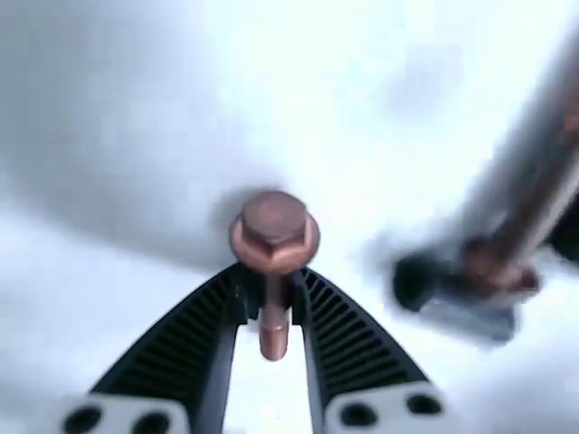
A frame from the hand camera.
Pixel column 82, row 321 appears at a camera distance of 0.163 m.
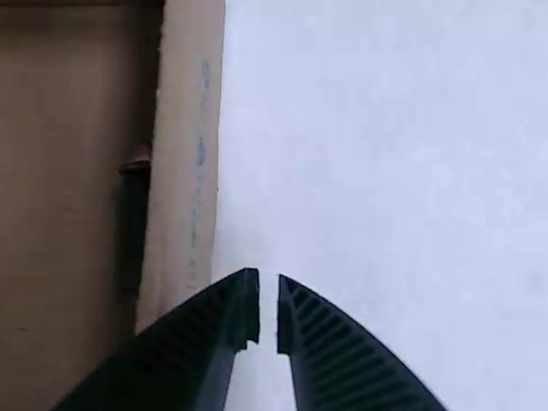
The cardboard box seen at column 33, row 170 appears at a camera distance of 0.189 m.
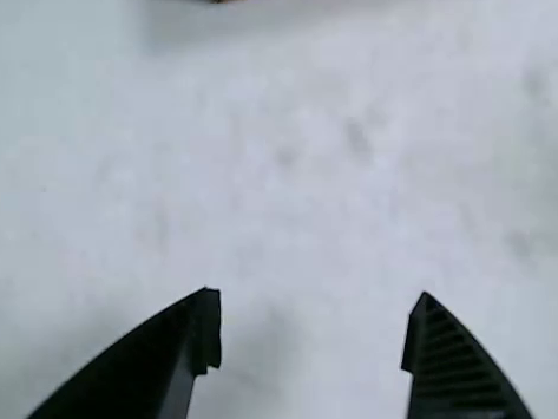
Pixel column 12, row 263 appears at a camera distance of 0.190 m.
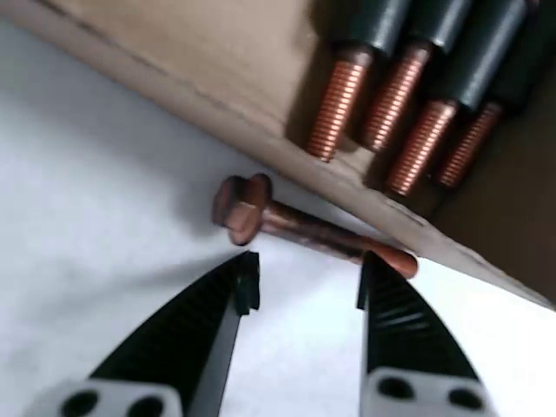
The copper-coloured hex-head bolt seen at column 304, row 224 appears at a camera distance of 0.123 m.
